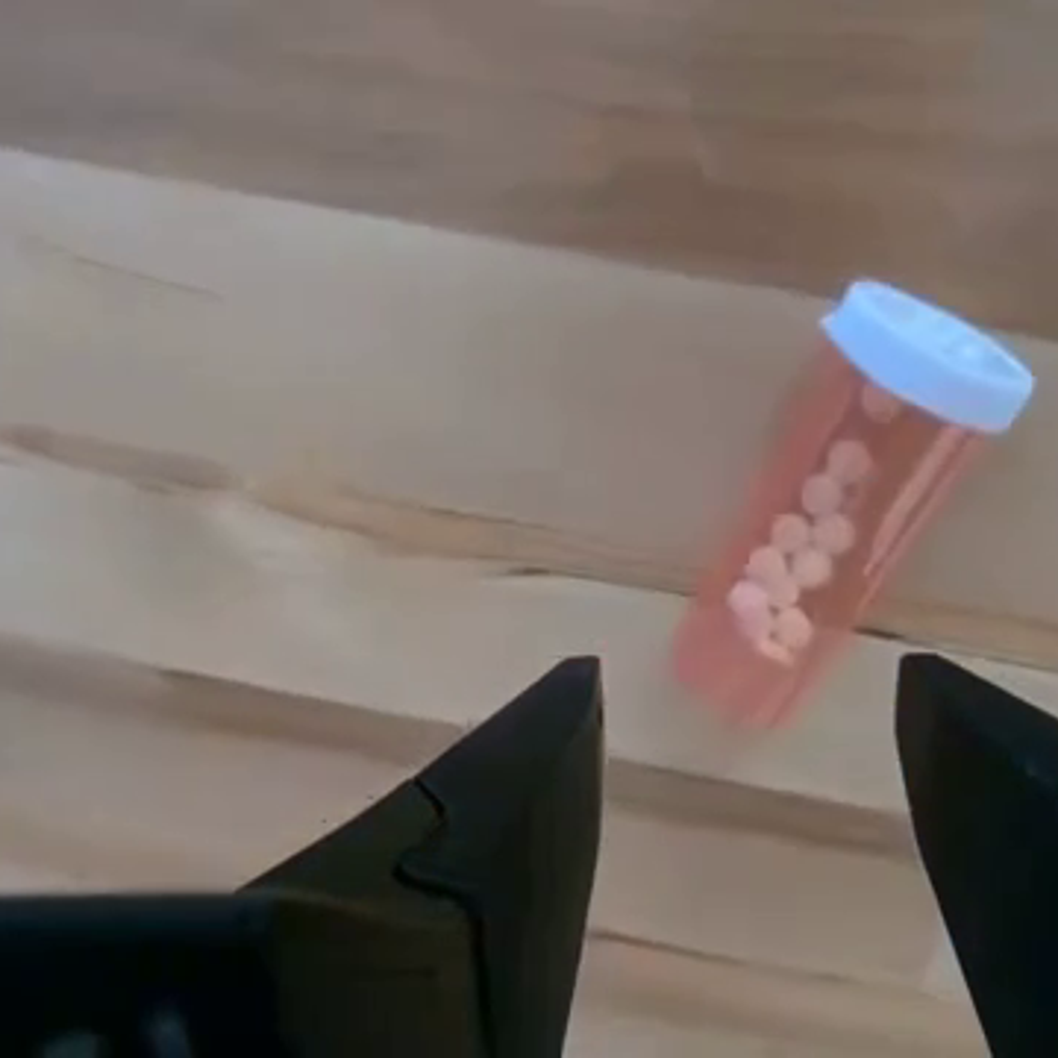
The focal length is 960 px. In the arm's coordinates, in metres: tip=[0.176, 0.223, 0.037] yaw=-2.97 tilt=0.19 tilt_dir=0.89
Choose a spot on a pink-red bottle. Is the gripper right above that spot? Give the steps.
Pink-red bottle: at (847, 501)
Spot straight below the gripper: (786, 510)
Gap right in the image: about 0.010 m
Gap up in the image: about 0.002 m
Image right, in the arm's axes = (cos(yaw), sin(yaw)) = (cos(-2.97), sin(-2.97)) = (-0.985, -0.171)
Image up, in the arm's axes = (-sin(yaw), cos(yaw)) = (0.171, -0.985)
Move = gap right * image right + gap up * image up = 0.010 * (-0.985, -0.171) + 0.002 * (0.171, -0.985) = (-0.010, -0.004) m
Target = tip + move = (0.176, 0.223) + (-0.010, -0.004) = (0.166, 0.219) m
Length of the move = sqrt((-0.010)^2 + (-0.004)^2) = 0.011 m
Lined up (within 0.02 m)? 0.011 < 0.02, so yes
